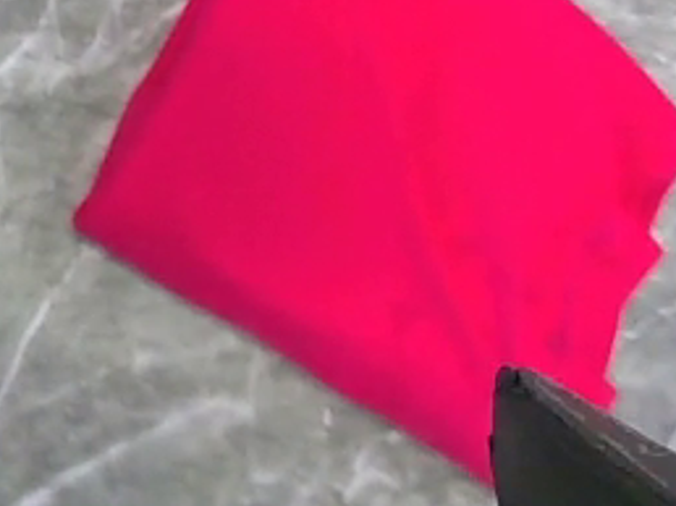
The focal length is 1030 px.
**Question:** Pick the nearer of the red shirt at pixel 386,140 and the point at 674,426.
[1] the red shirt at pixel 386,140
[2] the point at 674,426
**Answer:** [1] the red shirt at pixel 386,140

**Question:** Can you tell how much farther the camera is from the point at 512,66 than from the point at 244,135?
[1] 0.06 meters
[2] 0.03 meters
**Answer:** [1] 0.06 meters

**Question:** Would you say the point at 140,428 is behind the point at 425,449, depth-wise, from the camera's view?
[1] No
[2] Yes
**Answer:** [1] No

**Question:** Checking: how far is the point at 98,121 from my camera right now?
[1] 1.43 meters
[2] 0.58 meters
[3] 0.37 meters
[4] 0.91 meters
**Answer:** [3] 0.37 meters

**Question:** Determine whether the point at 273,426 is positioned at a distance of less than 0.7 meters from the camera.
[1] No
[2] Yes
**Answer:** [2] Yes

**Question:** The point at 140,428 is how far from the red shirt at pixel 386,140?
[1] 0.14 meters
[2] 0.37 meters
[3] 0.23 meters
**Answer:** [1] 0.14 meters

